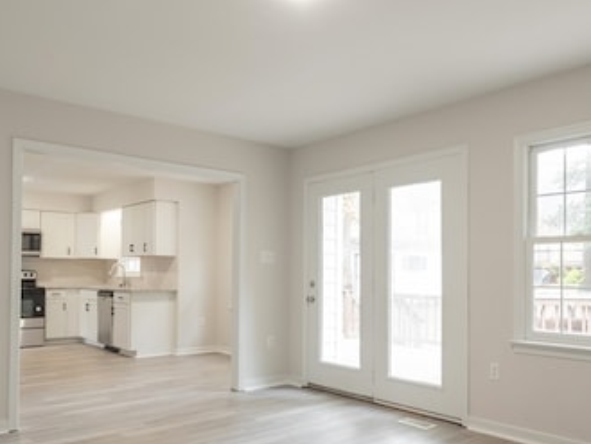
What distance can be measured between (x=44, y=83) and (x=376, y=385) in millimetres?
3723

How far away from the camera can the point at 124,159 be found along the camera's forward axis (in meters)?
5.01

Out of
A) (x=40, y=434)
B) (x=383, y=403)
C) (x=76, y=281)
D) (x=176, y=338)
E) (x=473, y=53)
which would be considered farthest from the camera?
(x=76, y=281)

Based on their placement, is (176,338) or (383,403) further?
(176,338)

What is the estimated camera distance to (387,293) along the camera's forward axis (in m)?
4.93

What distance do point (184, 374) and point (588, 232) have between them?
480cm

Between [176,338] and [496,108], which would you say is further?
[176,338]

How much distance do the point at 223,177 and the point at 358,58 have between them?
2.46 meters

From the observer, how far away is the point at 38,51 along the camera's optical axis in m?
3.71

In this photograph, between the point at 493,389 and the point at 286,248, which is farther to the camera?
the point at 286,248

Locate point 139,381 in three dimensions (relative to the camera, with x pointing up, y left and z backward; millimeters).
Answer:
(-1794, 1715, -6090)

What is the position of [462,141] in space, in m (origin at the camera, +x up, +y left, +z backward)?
(0.64, -1.36, -4.36)

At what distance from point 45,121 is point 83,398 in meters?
2.59

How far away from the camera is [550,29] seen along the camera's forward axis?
3.11 metres

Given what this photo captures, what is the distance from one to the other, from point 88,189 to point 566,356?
327 inches

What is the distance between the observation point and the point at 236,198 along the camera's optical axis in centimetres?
580

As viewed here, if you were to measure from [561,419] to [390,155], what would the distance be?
8.68 ft

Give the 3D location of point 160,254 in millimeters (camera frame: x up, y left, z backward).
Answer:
(-508, 1965, -8259)

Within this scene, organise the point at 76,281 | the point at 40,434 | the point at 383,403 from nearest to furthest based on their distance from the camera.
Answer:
the point at 40,434
the point at 383,403
the point at 76,281

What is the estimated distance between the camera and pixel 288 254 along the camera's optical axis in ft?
20.1

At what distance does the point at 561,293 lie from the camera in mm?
3681

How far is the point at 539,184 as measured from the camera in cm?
390

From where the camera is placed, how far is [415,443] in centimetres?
373
